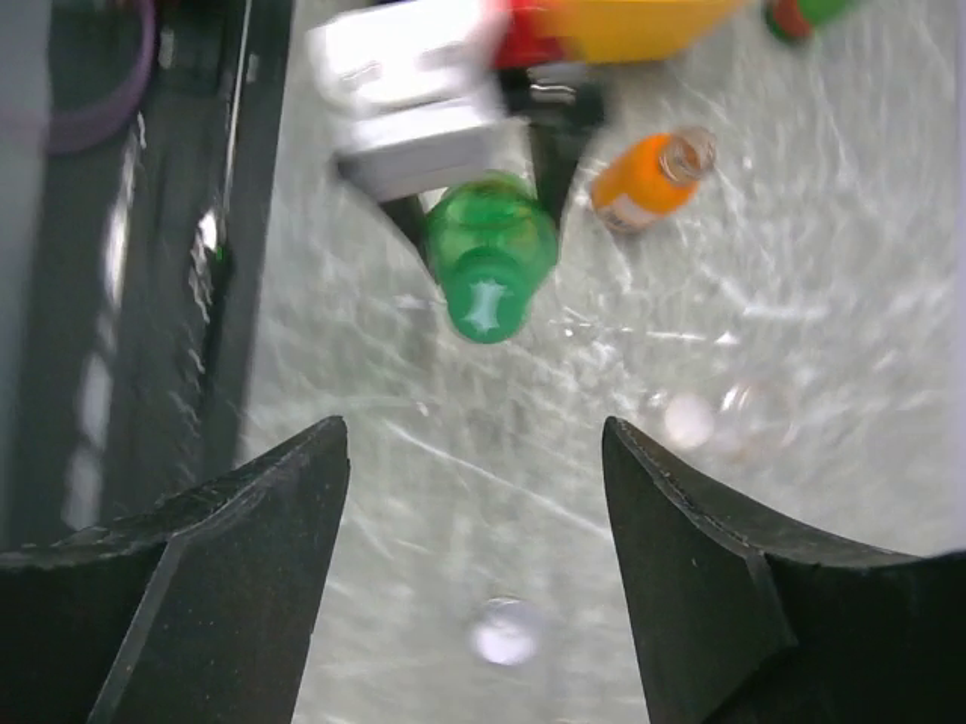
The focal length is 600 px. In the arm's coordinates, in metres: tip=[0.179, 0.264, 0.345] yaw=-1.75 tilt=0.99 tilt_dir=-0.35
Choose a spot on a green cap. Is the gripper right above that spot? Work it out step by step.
Green cap: pixel (488, 290)
Spot straight below the gripper: (385, 418)
Offset right in the picture ≈ 0.016 m
Offset up in the picture ≈ 0.048 m
Picture right, in the arm's axes = (cos(yaw), sin(yaw)) = (cos(-1.75), sin(-1.75)) = (-0.178, -0.984)
Picture up, in the arm's axes = (-sin(yaw), cos(yaw)) = (0.984, -0.178)
Move = offset right × picture right + offset up × picture up = 0.016 × (-0.178, -0.984) + 0.048 × (0.984, -0.178) = (0.044, -0.024) m
New position = tip + move = (0.179, 0.264) + (0.044, -0.024) = (0.223, 0.240) m
Length of the move = √(0.044² + (-0.024)²) = 0.050 m
Lined up (within 0.02 m)? 0.050 ≥ 0.02, so no
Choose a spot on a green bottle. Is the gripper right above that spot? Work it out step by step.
Green bottle: pixel (491, 249)
Spot straight below the gripper: (385, 418)
Offset right in the picture ≈ 0.019 m
Offset up in the picture ≈ 0.067 m
Picture right, in the arm's axes = (cos(yaw), sin(yaw)) = (cos(-1.75), sin(-1.75)) = (-0.178, -0.984)
Picture up, in the arm's axes = (-sin(yaw), cos(yaw)) = (0.984, -0.178)
Move = offset right × picture right + offset up × picture up = 0.019 × (-0.178, -0.984) + 0.067 × (0.984, -0.178) = (0.063, -0.031) m
New position = tip + move = (0.179, 0.264) + (0.063, -0.031) = (0.242, 0.233) m
Length of the move = √(0.063² + (-0.031)²) = 0.070 m
Lined up (within 0.02 m)? 0.070 ≥ 0.02, so no
